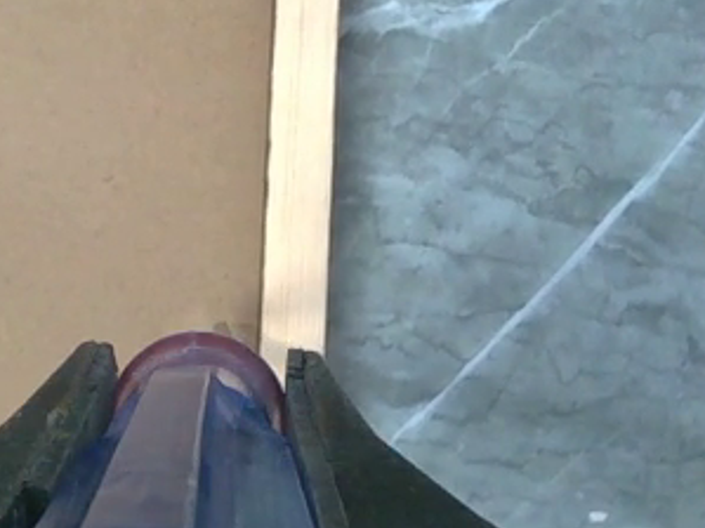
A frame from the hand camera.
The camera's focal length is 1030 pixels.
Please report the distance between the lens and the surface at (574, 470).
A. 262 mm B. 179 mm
A
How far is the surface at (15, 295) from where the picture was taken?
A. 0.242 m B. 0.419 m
A
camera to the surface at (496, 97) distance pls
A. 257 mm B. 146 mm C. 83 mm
A
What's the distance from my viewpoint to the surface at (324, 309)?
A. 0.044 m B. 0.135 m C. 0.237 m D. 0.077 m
C
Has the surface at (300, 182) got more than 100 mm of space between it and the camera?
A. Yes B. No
A
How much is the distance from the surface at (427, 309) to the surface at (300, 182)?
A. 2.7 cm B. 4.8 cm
B
